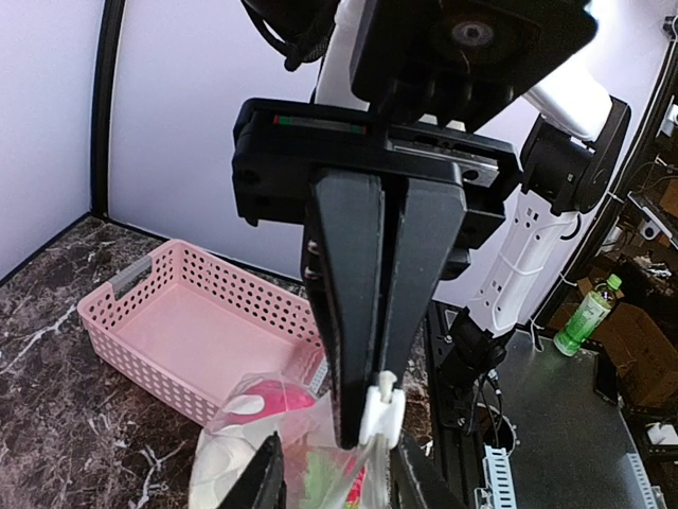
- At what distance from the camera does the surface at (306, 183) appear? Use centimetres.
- The range from the camera to the surface at (306, 183) is 11.1 cm.
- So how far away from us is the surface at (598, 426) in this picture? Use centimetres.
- From the viewpoint of this photo, the surface at (598, 426) is 52.6 cm away.
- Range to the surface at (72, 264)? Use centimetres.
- The estimated depth of the surface at (72, 264) from the camera is 51.4 cm.
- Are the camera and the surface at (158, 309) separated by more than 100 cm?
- no
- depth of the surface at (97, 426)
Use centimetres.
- The surface at (97, 426) sits 32.6 cm from the camera.
